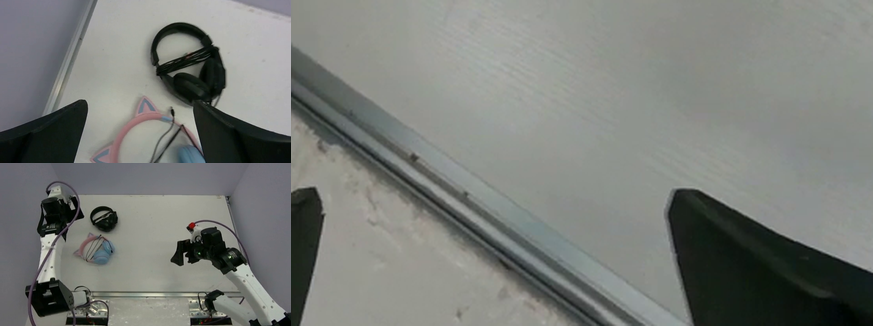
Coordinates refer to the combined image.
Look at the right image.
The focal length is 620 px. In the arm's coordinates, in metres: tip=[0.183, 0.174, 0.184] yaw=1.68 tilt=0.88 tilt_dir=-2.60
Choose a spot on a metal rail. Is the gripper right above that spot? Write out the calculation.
Metal rail: at (459, 174)
Going straight down, the gripper lands at: (668, 120)
Offset right in the picture ≈ -0.129 m
Offset up in the picture ≈ -0.038 m
Picture right, in the arm's axes = (cos(yaw), sin(yaw)) = (cos(1.68), sin(1.68)) = (-0.109, 0.994)
Picture up, in the arm's axes = (-sin(yaw), cos(yaw)) = (-0.994, -0.109)
Move = offset right × picture right + offset up × picture up = -0.129 × (-0.109, 0.994) + (-0.038) × (-0.994, -0.109) = (0.052, -0.124) m
Target = tip + move = (0.183, 0.174) + (0.052, -0.124) = (0.235, 0.050) m
Distance to move = √(0.052² + (-0.124)²) = 0.134 m
Lined up (within 0.02 m)? 0.134 ≥ 0.02, so no
